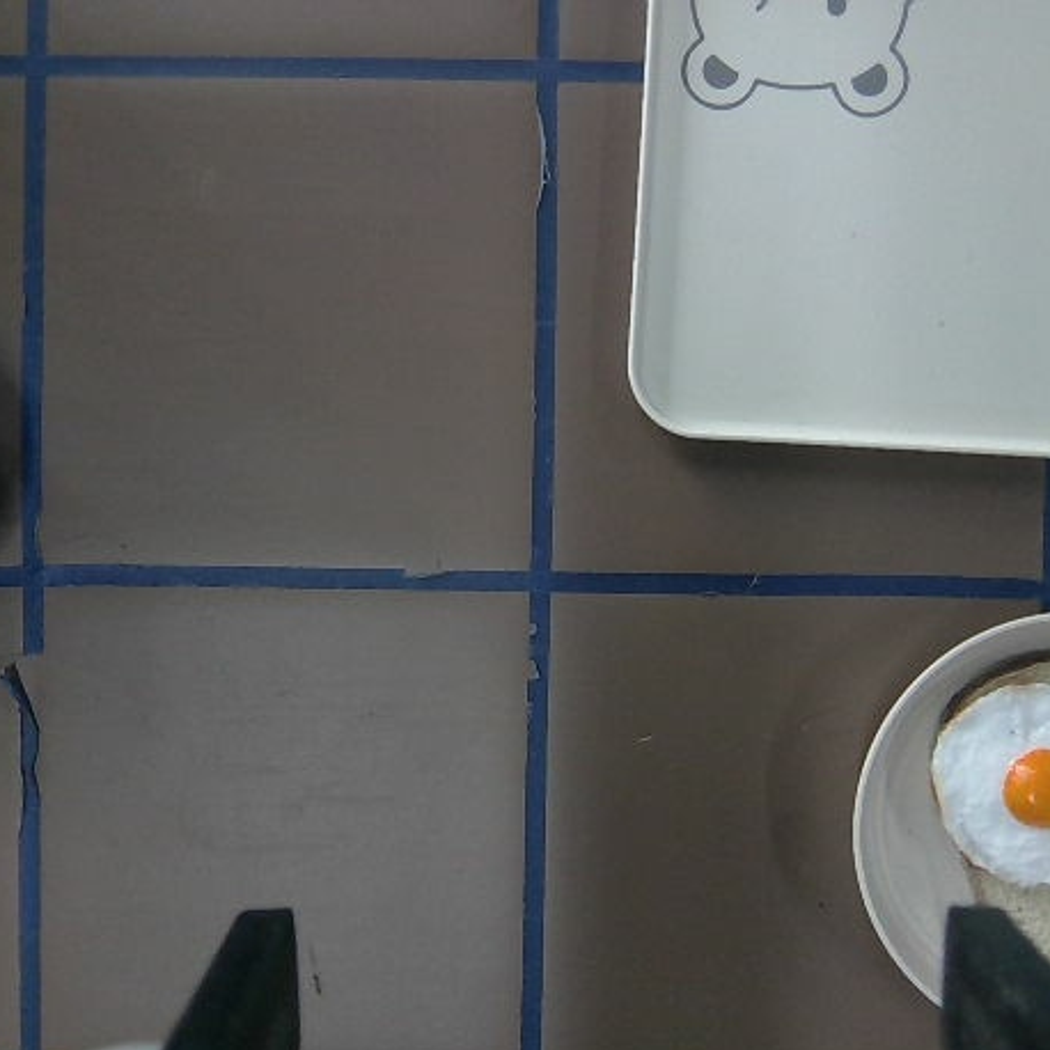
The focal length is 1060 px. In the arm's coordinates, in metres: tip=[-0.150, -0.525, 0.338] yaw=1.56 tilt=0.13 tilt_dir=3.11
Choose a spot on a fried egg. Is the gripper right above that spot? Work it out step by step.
Fried egg: at (1035, 766)
Spot straight below the gripper: (560, 690)
Error right in the image ~ 0.208 m
Error up in the image ~ -0.035 m
Image right, in the arm's axes = (cos(yaw), sin(yaw)) = (cos(1.56), sin(1.56)) = (0.011, 1.000)
Image up, in the arm's axes = (-sin(yaw), cos(yaw)) = (-1.000, 0.011)
Move = error right * image right + error up * image up = 0.208 * (0.011, 1.000) + (-0.035) * (-1.000, 0.011) = (0.037, 0.208) m
New position = tip + move = (-0.150, -0.525) + (0.037, 0.208) = (-0.113, -0.317) m
Distance to move = sqrt(0.037**2 + 0.208**2) = 0.211 m
Lined up (within 0.02 m)? 0.211 >= 0.02, so no
